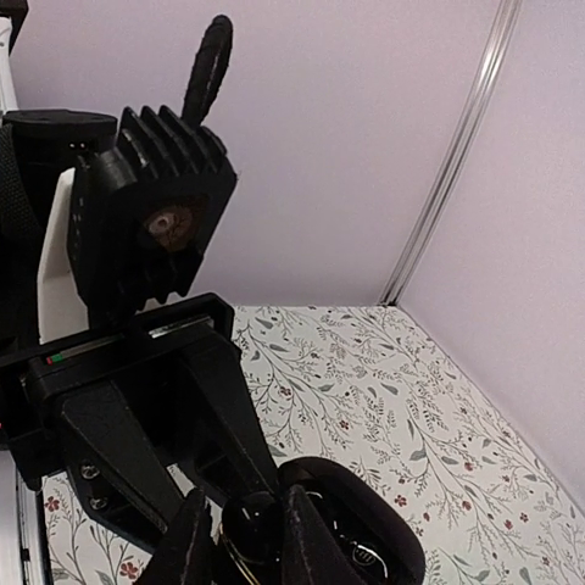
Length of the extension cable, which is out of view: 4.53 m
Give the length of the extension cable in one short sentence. The extension cable is 4.53 m long.
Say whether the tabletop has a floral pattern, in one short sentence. Yes, the tabletop has a floral pattern.
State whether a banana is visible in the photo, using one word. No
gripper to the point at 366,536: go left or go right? right
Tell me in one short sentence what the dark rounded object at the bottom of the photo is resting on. The dark rounded object is on the white surface printed with leaves and flowers.
